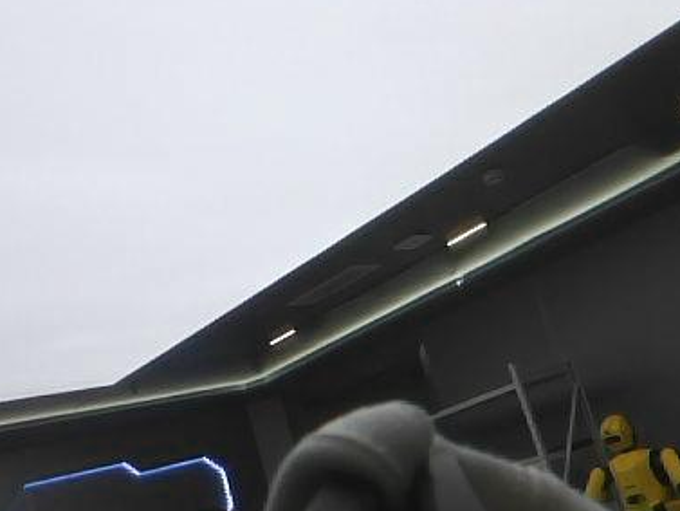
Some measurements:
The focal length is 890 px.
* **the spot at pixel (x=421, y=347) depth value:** 5.90m.
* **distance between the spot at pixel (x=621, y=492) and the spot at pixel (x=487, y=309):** 1.71m.
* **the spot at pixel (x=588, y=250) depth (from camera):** 5.12m.
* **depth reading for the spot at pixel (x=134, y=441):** 5.99m.
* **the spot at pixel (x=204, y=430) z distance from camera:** 6.38m.
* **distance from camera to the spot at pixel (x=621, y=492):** 4.05m.
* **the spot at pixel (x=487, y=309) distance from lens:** 5.55m.
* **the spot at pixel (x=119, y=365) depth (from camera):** 4.58m.
